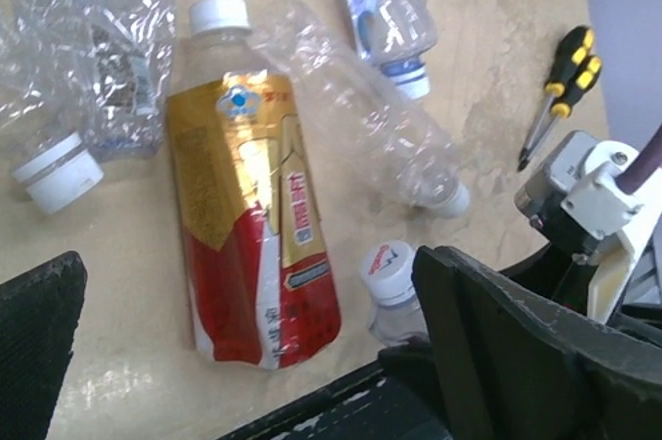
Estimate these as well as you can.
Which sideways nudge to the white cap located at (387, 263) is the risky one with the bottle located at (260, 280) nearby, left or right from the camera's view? left
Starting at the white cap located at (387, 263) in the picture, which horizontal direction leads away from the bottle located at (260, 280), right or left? right
